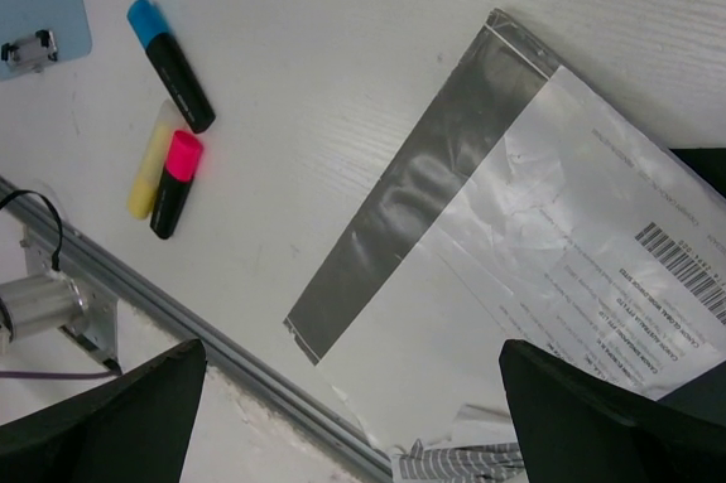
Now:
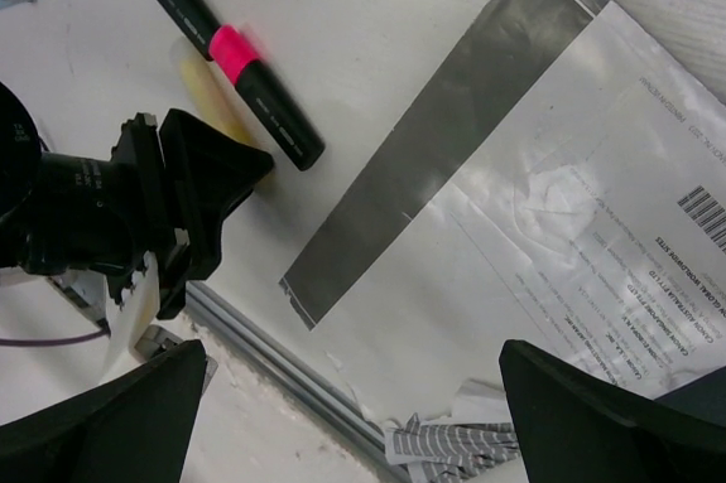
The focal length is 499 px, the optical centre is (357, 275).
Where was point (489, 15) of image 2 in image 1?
[458, 77]
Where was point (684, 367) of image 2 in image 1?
[655, 384]
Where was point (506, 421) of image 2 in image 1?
[502, 441]
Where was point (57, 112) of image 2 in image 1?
[65, 171]
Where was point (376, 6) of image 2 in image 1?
[358, 70]
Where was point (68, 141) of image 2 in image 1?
[76, 197]
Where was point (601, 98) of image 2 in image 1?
[561, 148]
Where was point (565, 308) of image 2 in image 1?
[546, 335]
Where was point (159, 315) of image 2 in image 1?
hidden
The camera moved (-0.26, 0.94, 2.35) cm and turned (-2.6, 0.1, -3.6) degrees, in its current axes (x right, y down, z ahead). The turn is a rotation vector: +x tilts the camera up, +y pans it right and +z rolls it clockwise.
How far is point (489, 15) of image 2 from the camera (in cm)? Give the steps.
In image 1: (458, 77)
Lens distortion: small
Without the rotation = (458, 77) rotated by (2.6, -0.1, 3.6) degrees = (472, 57)
Shift in y = 57 − 15 = 42 px
Pixels from centre = 57 − 275 = -218 px
Depth = (focal length × move down − pixels from centre × move ahead) ÷ shift = (499 × 0.94 − (-218) × 2.35) ÷ 42 = (469.06 − (-512.3)) ÷ 42 = 981.36 ÷ 42 = 23.4 cm
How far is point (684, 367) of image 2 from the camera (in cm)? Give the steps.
In image 1: (655, 384)
Lens distortion: small
Without the rotation = (655, 384) rotated by (2.6, -0.1, 3.6) degrees = (644, 379)
Shift in x = 644 − 684 = -40 px
Pixels from centre = 644 − 357 = 287 px
Depth = (focal length × move right − pixels from centre × move ahead) ÷ shift = (499 × (-0.26) − 287 × 2.35) ÷ (-40) = (-129.74 − 674.45) ÷ (-40) = -804.19 ÷ (-40) = 20.1 cm
